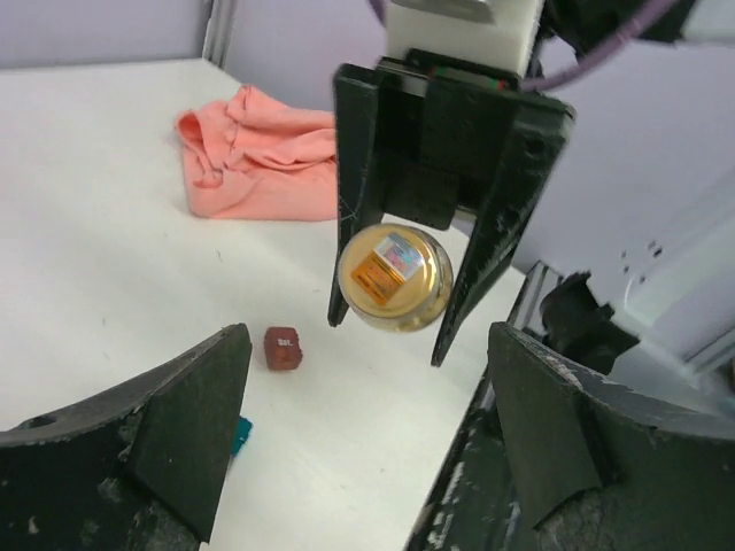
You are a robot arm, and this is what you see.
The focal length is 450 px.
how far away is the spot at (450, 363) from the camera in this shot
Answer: roughly 19.9 in
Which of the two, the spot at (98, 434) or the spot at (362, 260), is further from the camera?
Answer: the spot at (362, 260)
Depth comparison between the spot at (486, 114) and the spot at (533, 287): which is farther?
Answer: the spot at (533, 287)
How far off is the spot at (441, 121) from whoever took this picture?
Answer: roughly 7.7 in
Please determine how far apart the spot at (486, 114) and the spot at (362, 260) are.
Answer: roughly 3.1 in
